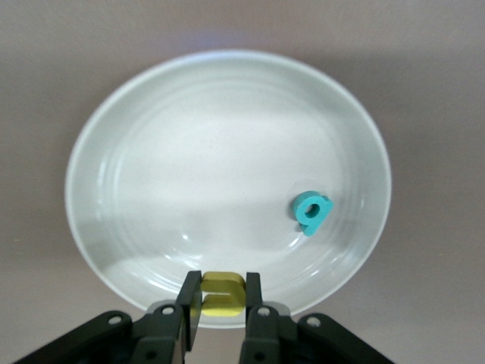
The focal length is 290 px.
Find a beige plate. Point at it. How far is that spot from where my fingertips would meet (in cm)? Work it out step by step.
Where the fingertips would meet: pixel (225, 290), depth: about 16.4 cm
Beige plate: pixel (190, 152), depth: about 18.2 cm
Forward = object depth - fingertip depth = 18.2 - 16.4 = 1.8 cm
Right of the fingertips: about -2.3 cm
Down from the fingertips: about -7.9 cm
Total distance = sqrt(forward^2 + right^2 + down^2) = sqrt(1.8^2 + (-2.3)^2 + (-7.9)^2) = 8.4 cm
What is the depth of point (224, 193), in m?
0.198
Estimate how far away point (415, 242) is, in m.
0.238
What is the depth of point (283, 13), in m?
0.156
